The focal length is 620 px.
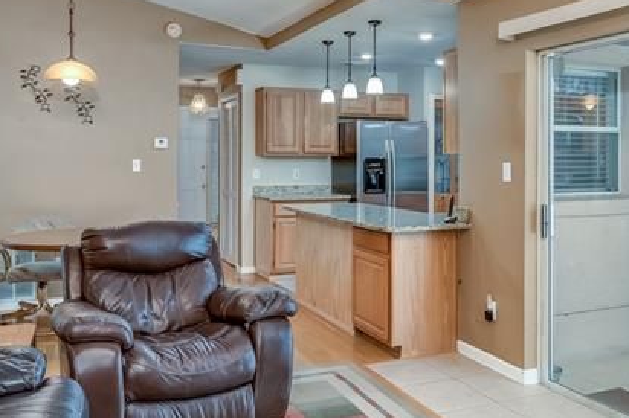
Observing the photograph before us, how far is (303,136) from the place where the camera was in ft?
23.7

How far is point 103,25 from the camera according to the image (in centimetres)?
555

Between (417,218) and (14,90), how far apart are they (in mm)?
3588

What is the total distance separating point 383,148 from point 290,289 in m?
1.74

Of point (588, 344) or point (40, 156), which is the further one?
point (40, 156)

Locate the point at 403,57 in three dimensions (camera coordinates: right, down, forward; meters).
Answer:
(0.97, -1.69, 6.78)

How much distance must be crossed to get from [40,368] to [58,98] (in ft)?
12.2

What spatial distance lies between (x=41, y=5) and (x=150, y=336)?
3637 mm

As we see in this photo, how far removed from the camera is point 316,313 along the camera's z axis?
210 inches

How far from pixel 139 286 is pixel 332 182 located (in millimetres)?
4766

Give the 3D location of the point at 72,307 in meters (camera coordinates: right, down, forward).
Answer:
(-1.14, 0.45, 2.91)

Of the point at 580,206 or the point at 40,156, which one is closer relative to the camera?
the point at 580,206

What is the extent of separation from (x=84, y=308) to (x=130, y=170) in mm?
3093

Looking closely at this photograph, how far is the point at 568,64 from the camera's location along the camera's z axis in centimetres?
363

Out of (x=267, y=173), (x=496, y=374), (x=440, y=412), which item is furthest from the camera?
(x=267, y=173)

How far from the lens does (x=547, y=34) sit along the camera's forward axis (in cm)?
352

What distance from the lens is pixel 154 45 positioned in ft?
19.0

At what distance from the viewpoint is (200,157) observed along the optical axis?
9385mm

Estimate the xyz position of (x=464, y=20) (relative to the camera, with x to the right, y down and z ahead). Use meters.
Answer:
(1.02, -1.30, 4.20)

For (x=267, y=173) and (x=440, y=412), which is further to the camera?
(x=267, y=173)

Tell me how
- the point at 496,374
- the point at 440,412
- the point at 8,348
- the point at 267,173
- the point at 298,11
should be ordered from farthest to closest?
the point at 267,173
the point at 298,11
the point at 496,374
the point at 440,412
the point at 8,348

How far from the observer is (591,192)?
3.63 meters

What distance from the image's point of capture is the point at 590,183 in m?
3.63
